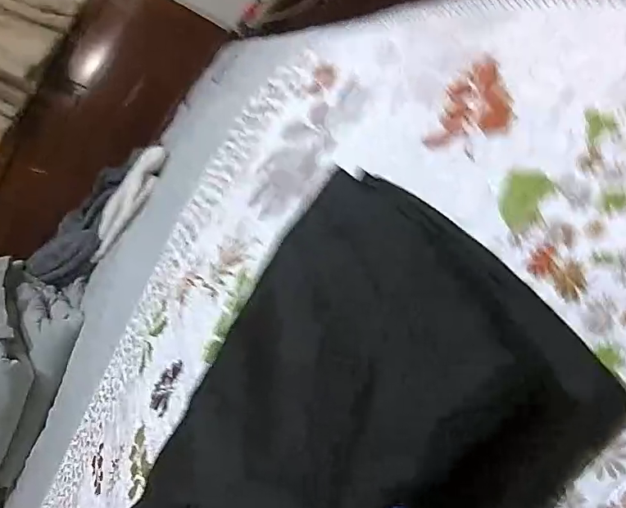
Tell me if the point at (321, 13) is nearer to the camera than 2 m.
Yep
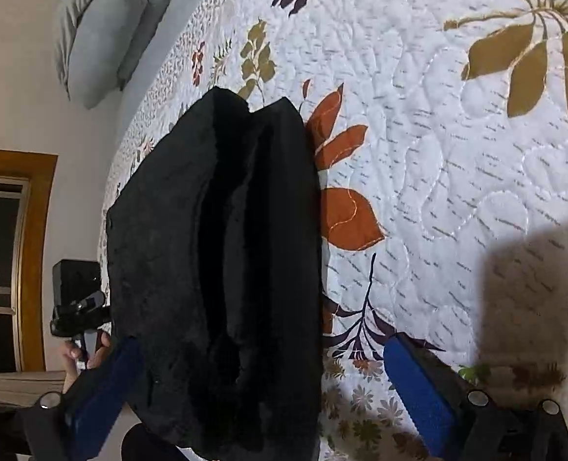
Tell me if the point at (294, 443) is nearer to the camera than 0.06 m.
Nope
